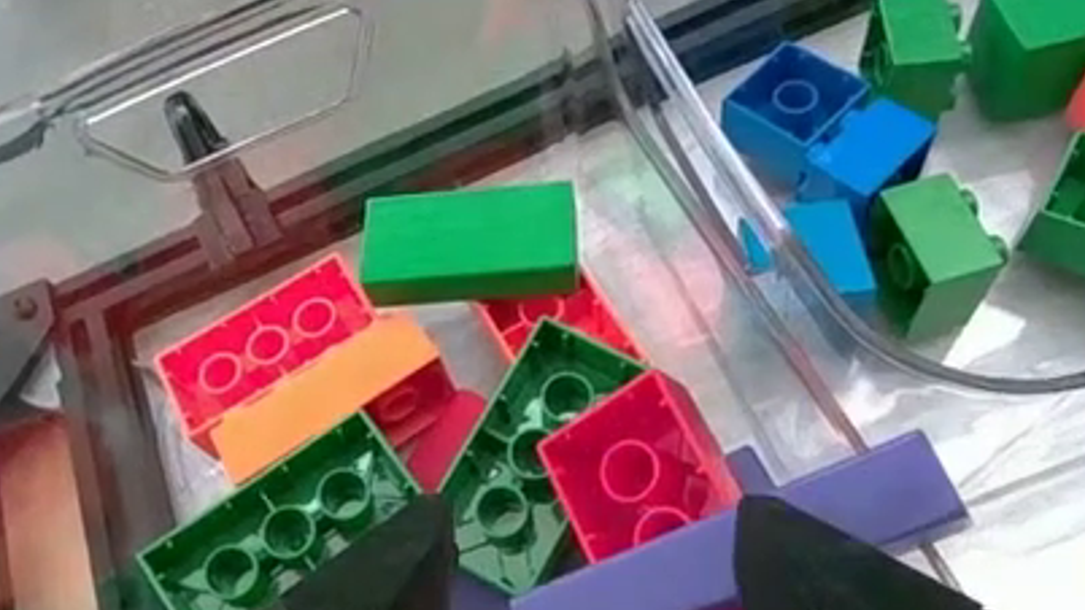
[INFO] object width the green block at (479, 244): 32 mm
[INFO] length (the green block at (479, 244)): 60 mm
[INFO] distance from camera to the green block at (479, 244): 244 mm
